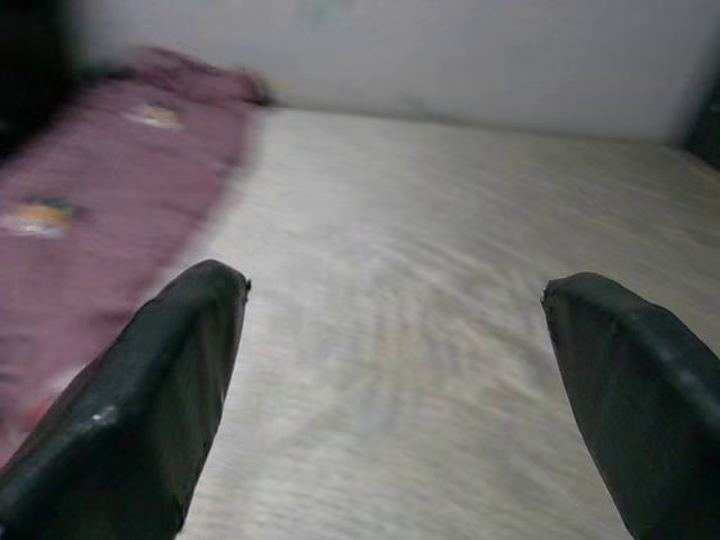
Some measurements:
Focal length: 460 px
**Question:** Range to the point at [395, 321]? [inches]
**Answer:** Measured from the camera, the point at [395, 321] is 26.0in away.

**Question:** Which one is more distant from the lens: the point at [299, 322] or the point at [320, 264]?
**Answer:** As for the point at [299, 322] and the point at [320, 264], the farther away is the point at [320, 264].

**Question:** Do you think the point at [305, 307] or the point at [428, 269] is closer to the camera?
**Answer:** Of the point at [305, 307] and the point at [428, 269], the shallower in depth is the point at [305, 307].

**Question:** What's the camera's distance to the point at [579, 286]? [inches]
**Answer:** The point at [579, 286] is at a depth of 3.6in.

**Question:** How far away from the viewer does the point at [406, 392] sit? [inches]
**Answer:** Along the camera's viewing axis, the point at [406, 392] is 22.0in out.

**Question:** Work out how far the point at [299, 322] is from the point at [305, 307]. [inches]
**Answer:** The point at [305, 307] lies at a distance from the point at [299, 322] of about 1.3in.

